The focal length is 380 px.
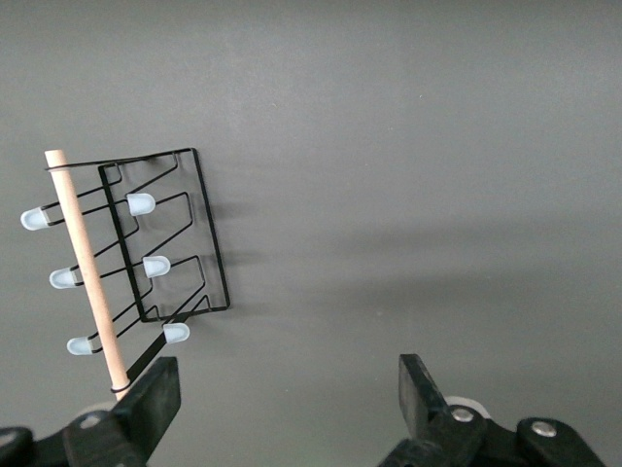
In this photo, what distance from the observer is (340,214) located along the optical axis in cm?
49.7

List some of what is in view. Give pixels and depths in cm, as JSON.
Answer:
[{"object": "rack", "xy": [211, 233], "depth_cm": 51.0}]

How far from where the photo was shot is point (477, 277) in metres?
0.509

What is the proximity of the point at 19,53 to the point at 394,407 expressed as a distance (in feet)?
2.268

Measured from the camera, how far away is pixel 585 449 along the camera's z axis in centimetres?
9.0

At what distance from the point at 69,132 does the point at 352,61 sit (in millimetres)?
375

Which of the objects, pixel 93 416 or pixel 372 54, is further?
pixel 372 54

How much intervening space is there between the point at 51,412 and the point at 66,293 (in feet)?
0.675

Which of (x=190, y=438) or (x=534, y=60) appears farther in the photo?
(x=190, y=438)

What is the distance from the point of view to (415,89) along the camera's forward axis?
458 mm

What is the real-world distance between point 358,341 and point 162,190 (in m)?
0.341

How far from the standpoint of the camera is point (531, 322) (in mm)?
520

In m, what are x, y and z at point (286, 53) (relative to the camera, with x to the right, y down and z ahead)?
(-0.034, -0.224, 0.455)

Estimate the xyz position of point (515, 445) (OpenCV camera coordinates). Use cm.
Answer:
(5.3, 5.4, 9.8)

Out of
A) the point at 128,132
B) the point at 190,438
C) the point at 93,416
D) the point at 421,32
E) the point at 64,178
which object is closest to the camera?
the point at 93,416

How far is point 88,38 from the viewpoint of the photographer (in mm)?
460

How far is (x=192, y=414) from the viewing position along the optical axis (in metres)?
0.577

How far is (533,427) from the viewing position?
9.7 cm
